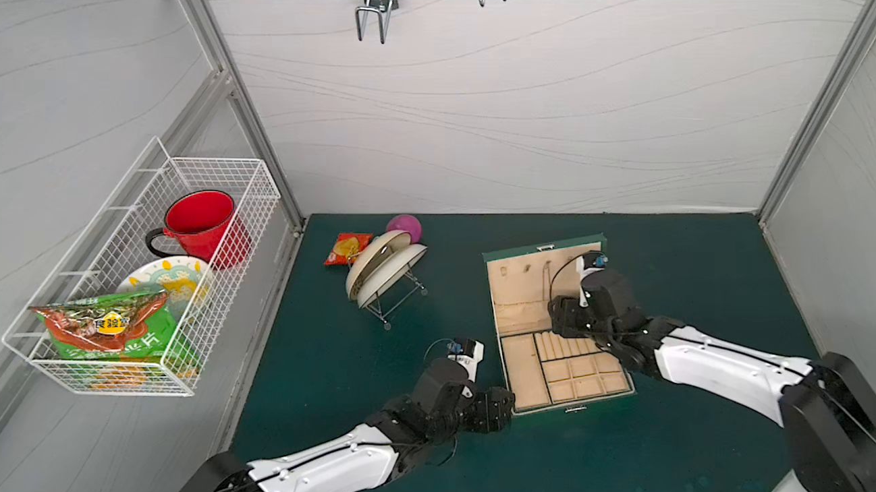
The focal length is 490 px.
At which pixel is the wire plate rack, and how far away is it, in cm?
(409, 283), 107.8 cm
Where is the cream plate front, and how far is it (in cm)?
(407, 260), 91.7 cm
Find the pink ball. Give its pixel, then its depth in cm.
(407, 223), 114.5 cm
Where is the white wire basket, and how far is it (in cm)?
(204, 221), 67.3 cm
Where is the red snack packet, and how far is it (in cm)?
(347, 247), 114.8 cm
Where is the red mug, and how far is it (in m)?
(206, 226), 0.664 m
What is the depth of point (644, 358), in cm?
65.9
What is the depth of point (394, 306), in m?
1.032
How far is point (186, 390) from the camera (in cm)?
59.5
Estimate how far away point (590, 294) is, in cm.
71.0
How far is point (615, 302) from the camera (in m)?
0.689
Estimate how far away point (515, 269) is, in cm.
91.8
